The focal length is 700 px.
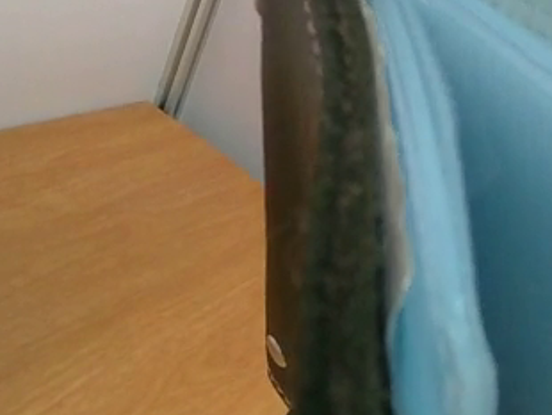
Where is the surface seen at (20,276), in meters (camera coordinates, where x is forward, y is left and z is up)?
(0.611, 0.211, -0.057)

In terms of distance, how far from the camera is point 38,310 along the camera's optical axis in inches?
23.10

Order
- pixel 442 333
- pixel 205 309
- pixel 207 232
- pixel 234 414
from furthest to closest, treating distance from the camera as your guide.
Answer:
pixel 207 232 → pixel 205 309 → pixel 234 414 → pixel 442 333

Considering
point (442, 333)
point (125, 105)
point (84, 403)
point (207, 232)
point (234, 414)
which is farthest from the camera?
point (125, 105)

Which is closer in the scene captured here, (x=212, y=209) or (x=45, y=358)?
(x=45, y=358)

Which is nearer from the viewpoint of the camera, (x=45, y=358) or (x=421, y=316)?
(x=421, y=316)

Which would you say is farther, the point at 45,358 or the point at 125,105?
the point at 125,105

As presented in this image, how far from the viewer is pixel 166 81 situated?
0.95 m

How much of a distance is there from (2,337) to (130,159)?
12.08 inches

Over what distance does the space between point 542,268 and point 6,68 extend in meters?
0.74

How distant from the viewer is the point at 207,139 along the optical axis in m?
0.96

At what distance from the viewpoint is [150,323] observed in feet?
2.03

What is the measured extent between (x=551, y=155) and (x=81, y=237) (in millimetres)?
640

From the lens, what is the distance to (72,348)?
0.57 m

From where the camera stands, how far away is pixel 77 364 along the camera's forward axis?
1.826 feet

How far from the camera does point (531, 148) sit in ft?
0.25

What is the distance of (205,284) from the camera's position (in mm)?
686

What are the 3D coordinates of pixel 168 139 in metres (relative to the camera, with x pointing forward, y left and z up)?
(0.881, 0.131, 0.085)

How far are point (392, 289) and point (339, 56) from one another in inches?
1.04

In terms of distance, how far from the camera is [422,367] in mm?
64

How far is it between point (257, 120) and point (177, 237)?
24.6cm

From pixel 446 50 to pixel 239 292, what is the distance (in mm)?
622

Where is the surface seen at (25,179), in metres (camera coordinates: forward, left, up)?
(0.719, 0.245, 0.029)
